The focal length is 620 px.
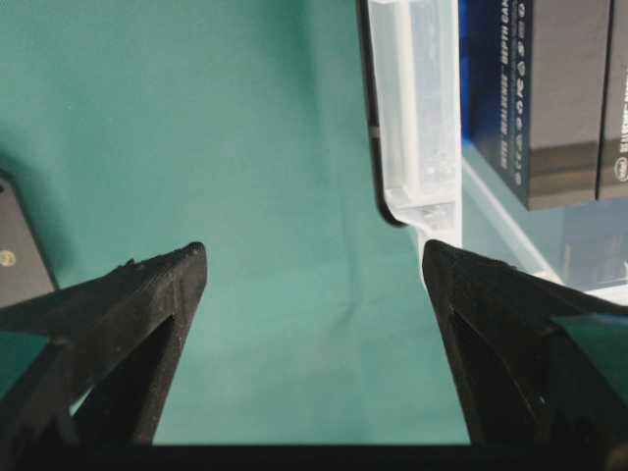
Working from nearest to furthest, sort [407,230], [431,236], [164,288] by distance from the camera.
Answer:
[164,288] → [431,236] → [407,230]

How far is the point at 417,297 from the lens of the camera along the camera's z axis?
1.442 ft

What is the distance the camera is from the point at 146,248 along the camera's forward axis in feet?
1.323

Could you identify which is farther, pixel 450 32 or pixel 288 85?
pixel 288 85

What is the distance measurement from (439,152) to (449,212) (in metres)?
0.024

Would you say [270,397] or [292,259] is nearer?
[292,259]

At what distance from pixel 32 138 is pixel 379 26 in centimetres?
24.4

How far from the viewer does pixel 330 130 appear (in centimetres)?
37.5

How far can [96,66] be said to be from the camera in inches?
13.66

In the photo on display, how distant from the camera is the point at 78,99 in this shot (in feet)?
1.163

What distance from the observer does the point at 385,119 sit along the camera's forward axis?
0.217 meters

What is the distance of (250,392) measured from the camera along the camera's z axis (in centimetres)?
46.7

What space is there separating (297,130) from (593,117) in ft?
0.552

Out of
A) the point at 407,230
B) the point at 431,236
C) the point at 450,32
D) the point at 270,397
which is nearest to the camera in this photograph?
the point at 450,32

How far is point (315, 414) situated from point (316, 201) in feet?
0.598

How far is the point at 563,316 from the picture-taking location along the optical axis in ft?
0.346

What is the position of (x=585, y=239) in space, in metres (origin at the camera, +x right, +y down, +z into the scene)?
(0.124, 0.004, 0.275)

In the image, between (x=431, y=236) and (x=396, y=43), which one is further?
(x=431, y=236)

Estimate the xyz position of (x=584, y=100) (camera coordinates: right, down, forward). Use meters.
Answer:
(0.116, -0.054, 0.258)

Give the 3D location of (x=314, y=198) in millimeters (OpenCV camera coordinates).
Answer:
(7, -21, 396)

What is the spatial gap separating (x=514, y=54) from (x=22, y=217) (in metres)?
0.283

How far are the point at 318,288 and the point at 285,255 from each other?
0.117ft

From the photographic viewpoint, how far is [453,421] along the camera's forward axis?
498mm
